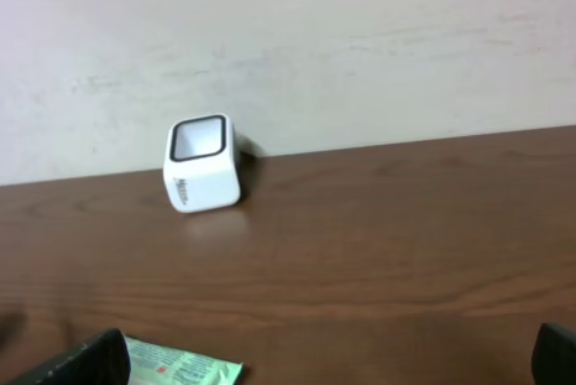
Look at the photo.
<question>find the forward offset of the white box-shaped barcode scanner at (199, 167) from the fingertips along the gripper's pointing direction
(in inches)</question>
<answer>15.0 inches from the fingertips.</answer>
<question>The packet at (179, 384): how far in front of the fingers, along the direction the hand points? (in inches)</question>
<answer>Still 4.7 inches.</answer>
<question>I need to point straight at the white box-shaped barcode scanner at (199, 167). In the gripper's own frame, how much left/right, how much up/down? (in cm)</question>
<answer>It's 15.2 centimetres left and 7.2 centimetres down in the gripper's frame.</answer>
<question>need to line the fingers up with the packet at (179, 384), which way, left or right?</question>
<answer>I'm going with left.</answer>
